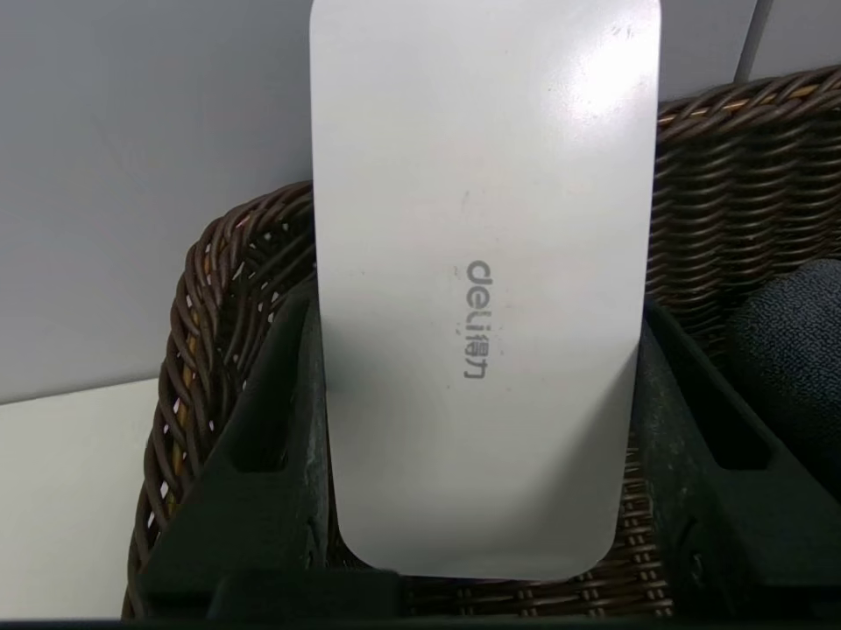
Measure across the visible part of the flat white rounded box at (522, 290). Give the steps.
Physical size ~ 5.7 cm
Endpoints: (319, 290), (643, 290)
Apparent size = 643 - 319 = 324 px
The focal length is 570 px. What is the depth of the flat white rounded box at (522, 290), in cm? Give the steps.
Depth = focal length * physical size / apparent size = 570 * 5.7 / 324 = 10.0 cm
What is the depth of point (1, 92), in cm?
16.6
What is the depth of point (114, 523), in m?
0.246
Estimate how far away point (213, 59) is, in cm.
16.3
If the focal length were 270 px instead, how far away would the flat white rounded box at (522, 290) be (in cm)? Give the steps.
Depth = focal length * physical size / apparent size = 270 * 5.7 / 324 = 4.8 cm
